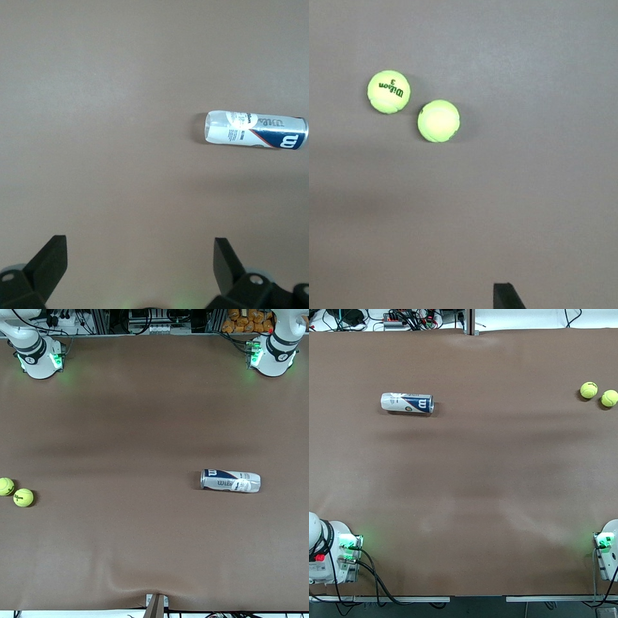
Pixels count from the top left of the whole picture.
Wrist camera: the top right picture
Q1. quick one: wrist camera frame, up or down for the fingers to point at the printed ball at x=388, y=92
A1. up

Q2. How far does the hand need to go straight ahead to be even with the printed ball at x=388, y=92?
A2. 41.2 centimeters

